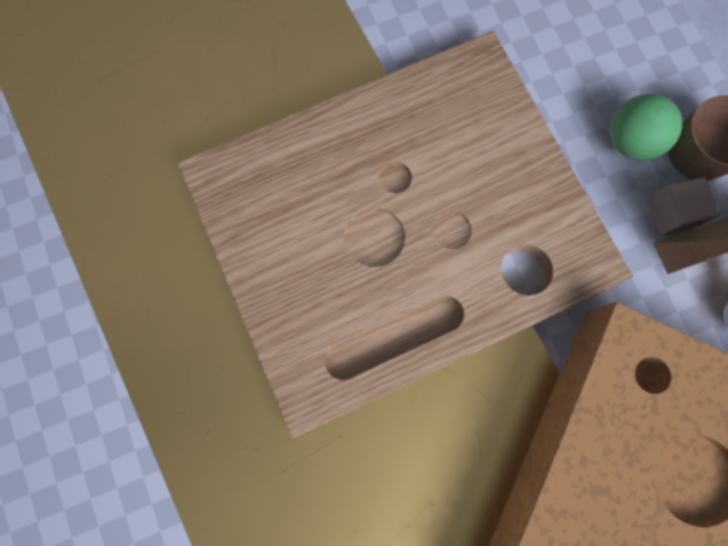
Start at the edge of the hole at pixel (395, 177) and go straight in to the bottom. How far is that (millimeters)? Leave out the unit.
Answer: 7
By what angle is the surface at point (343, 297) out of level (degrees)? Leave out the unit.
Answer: 0
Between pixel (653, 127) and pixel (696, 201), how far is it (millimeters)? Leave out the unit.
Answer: 51
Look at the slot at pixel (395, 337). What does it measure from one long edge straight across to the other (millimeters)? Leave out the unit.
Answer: 21
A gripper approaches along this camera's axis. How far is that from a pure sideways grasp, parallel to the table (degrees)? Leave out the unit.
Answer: 79
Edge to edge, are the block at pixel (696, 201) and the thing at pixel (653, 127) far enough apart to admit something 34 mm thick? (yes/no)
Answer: no
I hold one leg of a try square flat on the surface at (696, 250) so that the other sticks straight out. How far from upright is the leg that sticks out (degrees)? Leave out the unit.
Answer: 90
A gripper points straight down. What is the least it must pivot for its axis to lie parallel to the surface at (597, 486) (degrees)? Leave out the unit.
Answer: 90
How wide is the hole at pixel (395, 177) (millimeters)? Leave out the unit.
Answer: 20
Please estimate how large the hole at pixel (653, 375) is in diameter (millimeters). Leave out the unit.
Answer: 19
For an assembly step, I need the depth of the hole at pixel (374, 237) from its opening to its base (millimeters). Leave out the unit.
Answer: 5
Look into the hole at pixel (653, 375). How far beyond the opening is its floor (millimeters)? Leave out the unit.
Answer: 17
